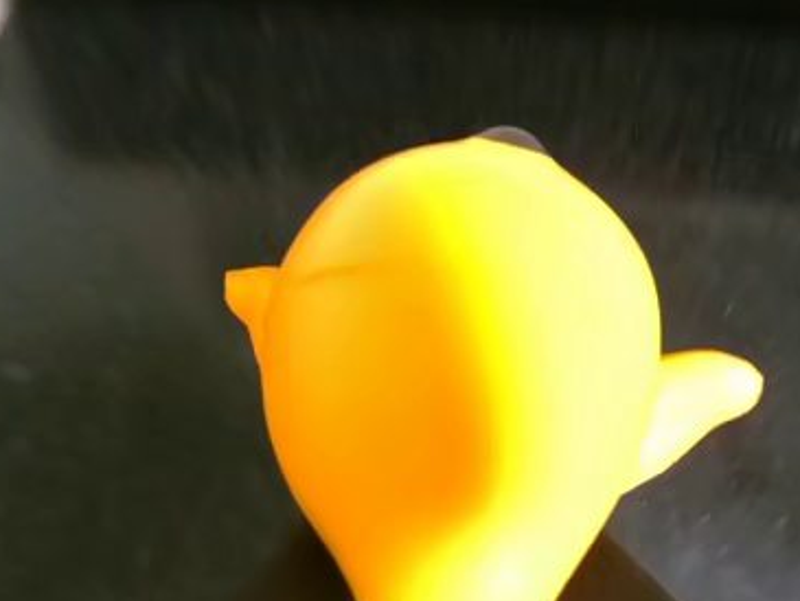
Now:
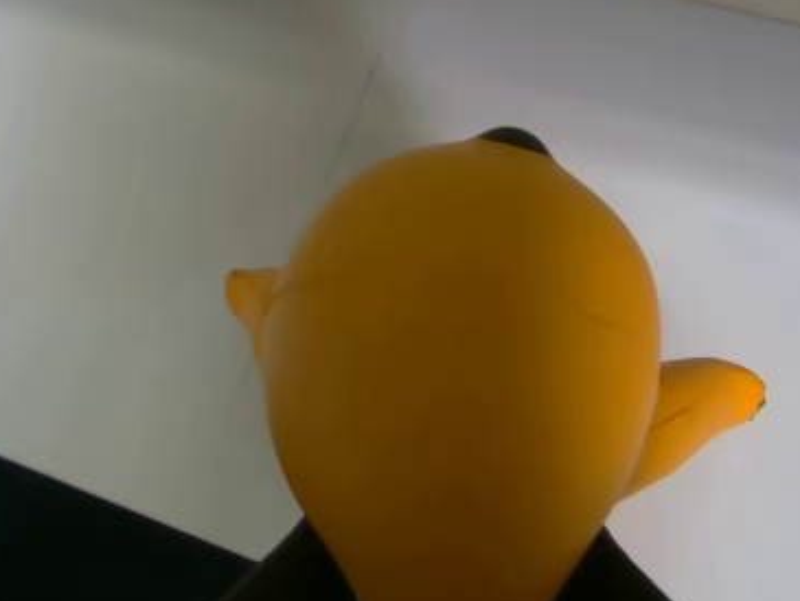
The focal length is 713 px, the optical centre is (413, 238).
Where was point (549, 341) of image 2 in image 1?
moved
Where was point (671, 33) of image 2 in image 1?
out of view
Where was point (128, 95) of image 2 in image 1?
out of view
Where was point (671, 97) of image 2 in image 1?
out of view
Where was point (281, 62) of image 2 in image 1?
out of view
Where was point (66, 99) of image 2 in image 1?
out of view
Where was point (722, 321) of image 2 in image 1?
out of view
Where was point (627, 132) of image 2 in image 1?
out of view
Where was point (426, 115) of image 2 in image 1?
out of view
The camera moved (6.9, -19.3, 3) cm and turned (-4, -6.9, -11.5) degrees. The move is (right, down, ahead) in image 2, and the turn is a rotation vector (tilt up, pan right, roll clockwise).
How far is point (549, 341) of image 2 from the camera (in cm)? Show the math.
Match in image 1: it moved, so can't triangulate
Estimated depth ~ 7.3 cm
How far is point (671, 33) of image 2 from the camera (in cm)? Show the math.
Match in image 1: out of view, so can't triangulate
Estimated depth ~ 21.7 cm
